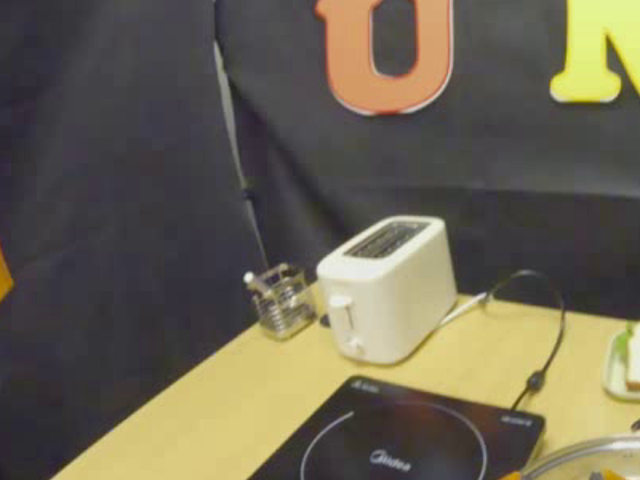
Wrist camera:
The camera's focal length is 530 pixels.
the sandwich plate at [621, 391] z distance from camera	539 millimeters
the spot at [610, 304] vs the spot at [588, 32] depth delta	113 millimeters
the spot at [616, 168] z distance from camera	722 millimeters
